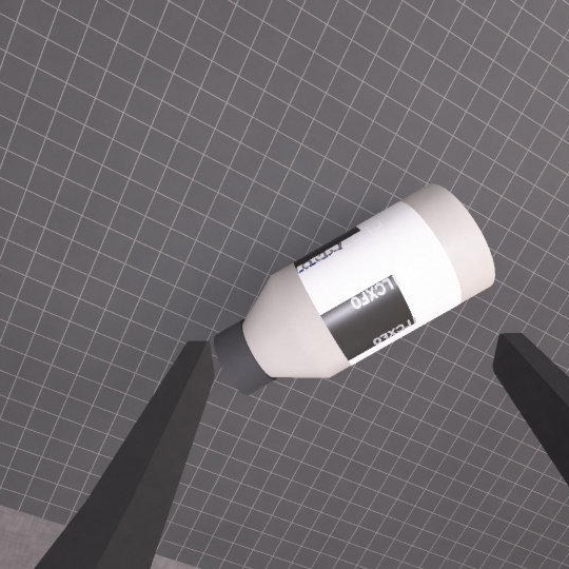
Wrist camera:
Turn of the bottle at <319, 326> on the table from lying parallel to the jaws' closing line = 28 deg
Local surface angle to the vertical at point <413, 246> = 62 deg
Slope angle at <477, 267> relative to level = 17 deg
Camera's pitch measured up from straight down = 12 deg
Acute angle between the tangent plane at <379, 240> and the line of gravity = 42 deg
